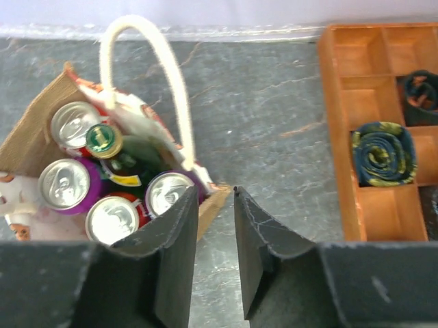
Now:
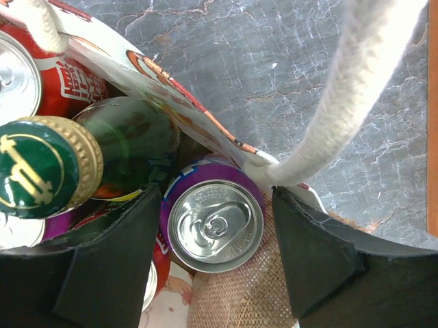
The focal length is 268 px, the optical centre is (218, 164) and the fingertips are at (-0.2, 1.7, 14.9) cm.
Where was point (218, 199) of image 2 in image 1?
[174, 184]
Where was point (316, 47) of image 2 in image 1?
[255, 122]
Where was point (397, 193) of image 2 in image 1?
[319, 219]
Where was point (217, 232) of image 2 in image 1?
[172, 200]
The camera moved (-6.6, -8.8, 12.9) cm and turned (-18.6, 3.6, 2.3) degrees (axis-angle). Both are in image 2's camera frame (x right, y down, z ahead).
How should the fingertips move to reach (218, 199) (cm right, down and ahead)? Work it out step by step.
In image 1: (174, 184)
Lens distortion: small
With the camera's turn undone = (174, 184) rotated by (18.6, -3.6, -2.3) degrees = (154, 97)
Disparity in y = 97 − 199 = -102 px
Pixels from centre = 97 − 164 = -67 px
Depth = (focal length × move down − pixels from centre × move ahead) ÷ disparity = (268 × (-8.8) − (-67) × 12.9) ÷ (-102) = (-2358.4 − (-864.3)) ÷ (-102) = -1494.1 ÷ (-102) = 14.6 cm
Right of the camera = (x − centre x) × depth ÷ focal length = (218 − 218) × 14.6 ÷ 268 = 0.0 cm
Down from the camera = (y − centre y) × depth ÷ focal length = (199 − 164) × 14.6 ÷ 268 = 1.9 cm
From the fingertips = (right, down, depth) − fingertips = (0.0, 1.9, 14.6) − (-0.2, 1.7, 14.9) = (0.2, 0.2, -0.3) cm
If I closed now, would that point be between the fingertips? yes
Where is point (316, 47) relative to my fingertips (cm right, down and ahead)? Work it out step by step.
In image 1: (255, 122)
Lens distortion: small
With the camera's turn undone = (255, 122) rotated by (18.6, -3.6, -2.3) degrees = (237, 24)
Disparity in x = 237 − 316 = -79 px
Pixels from centre = 237 − 218 = 19 px
Depth = (focal length × move right − pixels from centre × move ahead) ÷ disparity = (268 × (-6.6) − 19 × 12.9) ÷ (-79) = (-1768.8 − 245.1) ÷ (-79) = -2013.9 ÷ (-79) = 25.5 cm
Right of the camera = (x − centre x) × depth ÷ focal length = (316 − 218) × 25.5 ÷ 268 = 9.3 cm
Down from the camera = (y − centre y) × depth ÷ focal length = (47 − 164) × 25.5 ÷ 268 = -11.1 cm
From the fingertips = (right, down, depth) − fingertips = (9.3, -11.1, 25.5) − (-0.2, 1.7, 14.9) = (9.5, -12.8, 10.6) cm
If I closed now, would that point be between the fingertips? no
